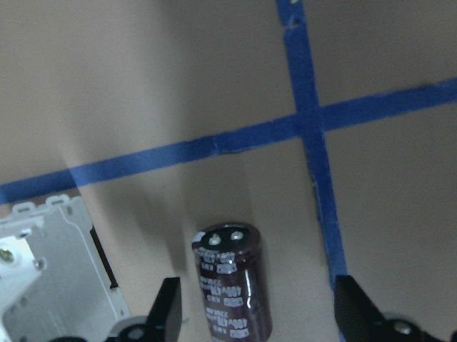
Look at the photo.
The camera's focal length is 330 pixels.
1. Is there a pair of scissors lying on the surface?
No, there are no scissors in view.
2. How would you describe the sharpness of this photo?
Slightly soft and grainy
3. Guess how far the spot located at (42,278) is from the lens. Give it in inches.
4.8
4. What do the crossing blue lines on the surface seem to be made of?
They seem to be made of strips of blue tape.
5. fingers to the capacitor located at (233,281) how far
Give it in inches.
1.3
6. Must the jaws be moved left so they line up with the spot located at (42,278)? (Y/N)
Y
